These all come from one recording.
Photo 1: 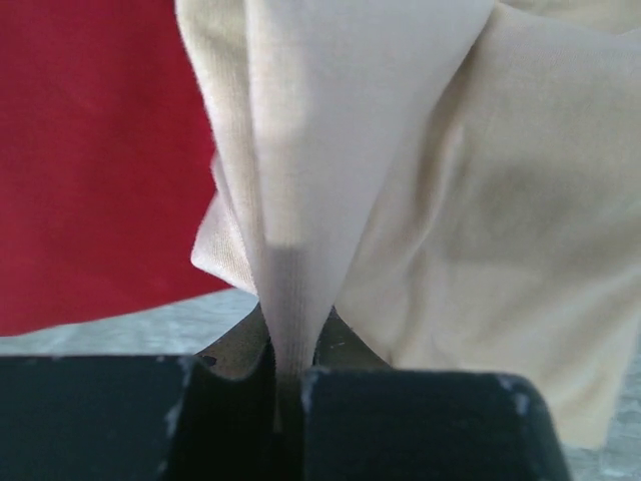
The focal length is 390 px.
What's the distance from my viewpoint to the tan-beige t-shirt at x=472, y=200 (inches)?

6.9in.

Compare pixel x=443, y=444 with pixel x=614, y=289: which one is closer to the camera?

Pixel x=443, y=444.

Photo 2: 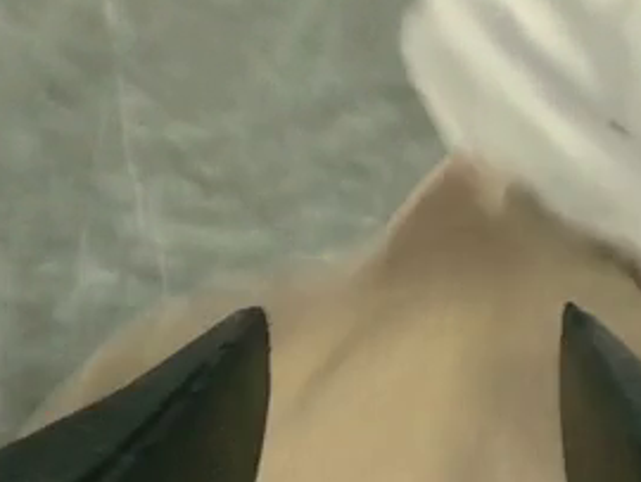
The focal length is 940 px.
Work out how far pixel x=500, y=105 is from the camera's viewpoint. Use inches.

14.6in.

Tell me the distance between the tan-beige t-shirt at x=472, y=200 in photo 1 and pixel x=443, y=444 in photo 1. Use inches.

6.3in.

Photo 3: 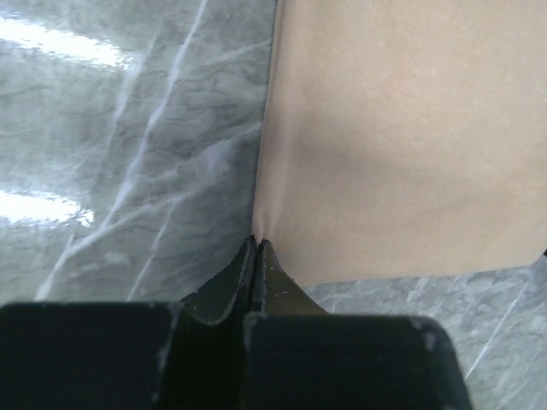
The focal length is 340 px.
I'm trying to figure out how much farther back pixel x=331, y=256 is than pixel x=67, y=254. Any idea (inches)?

1.7in.

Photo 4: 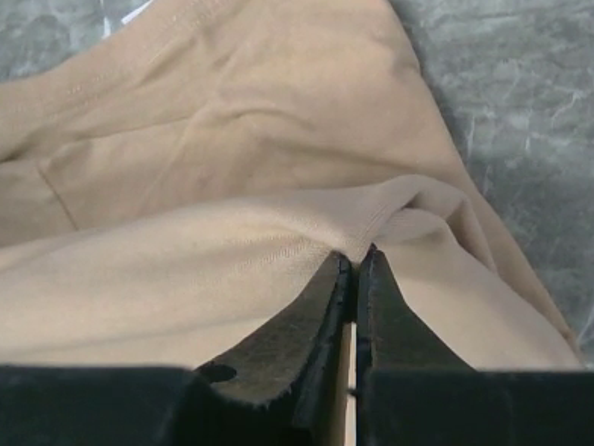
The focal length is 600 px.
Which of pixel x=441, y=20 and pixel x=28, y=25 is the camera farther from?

Pixel x=28, y=25.

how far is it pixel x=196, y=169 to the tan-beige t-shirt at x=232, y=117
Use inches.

1.3in.

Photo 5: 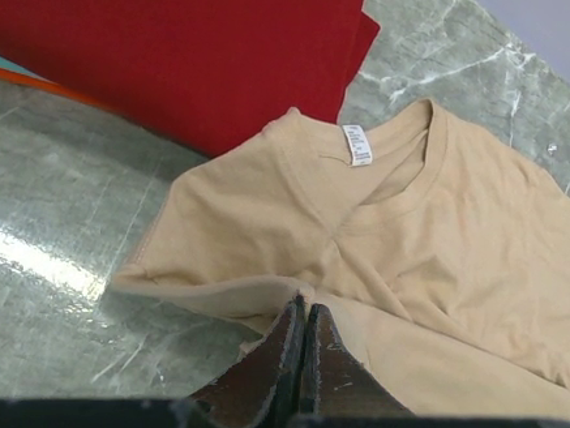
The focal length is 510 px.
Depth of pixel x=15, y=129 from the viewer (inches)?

12.5in.

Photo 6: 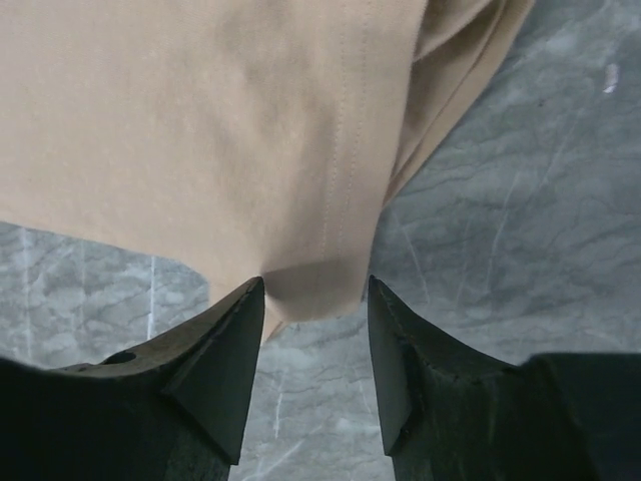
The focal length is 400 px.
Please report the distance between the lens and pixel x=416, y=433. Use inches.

2.5in.

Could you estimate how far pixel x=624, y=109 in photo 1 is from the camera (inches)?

6.0in.

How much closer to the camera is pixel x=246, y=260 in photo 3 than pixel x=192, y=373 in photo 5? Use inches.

8.1in.

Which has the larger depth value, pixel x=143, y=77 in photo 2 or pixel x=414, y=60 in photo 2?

Pixel x=143, y=77 in photo 2.

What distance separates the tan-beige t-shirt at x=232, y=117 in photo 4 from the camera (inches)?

10.8in.

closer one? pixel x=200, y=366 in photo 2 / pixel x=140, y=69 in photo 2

Pixel x=200, y=366 in photo 2.

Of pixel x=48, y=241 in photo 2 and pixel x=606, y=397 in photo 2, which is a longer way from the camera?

Pixel x=48, y=241 in photo 2.

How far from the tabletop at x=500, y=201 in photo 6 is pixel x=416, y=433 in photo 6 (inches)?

4.2in.

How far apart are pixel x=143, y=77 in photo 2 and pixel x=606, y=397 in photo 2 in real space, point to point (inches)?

18.9in.

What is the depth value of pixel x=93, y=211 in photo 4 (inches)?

12.4in.

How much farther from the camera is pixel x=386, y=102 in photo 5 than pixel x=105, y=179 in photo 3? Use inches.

12.1in.

